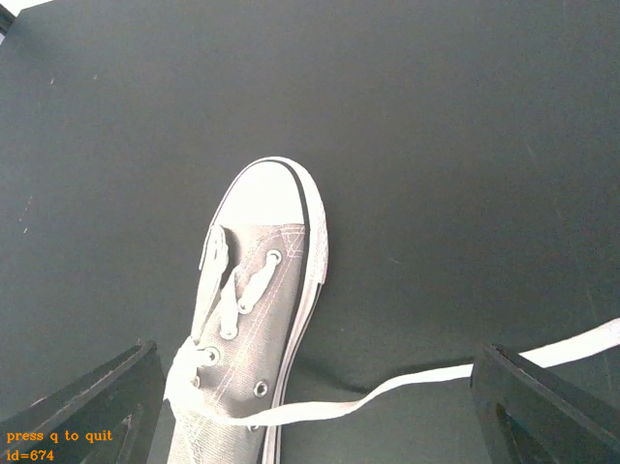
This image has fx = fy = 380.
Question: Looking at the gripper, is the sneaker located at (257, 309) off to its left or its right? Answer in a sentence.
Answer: The sneaker located at (257, 309) is positioned to the gripper's left.

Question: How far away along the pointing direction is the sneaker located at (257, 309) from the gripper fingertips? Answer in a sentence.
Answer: Depth-wise, along the approach, the sneaker located at (257, 309) lies in front of the fingers by 10.1 centimeters.

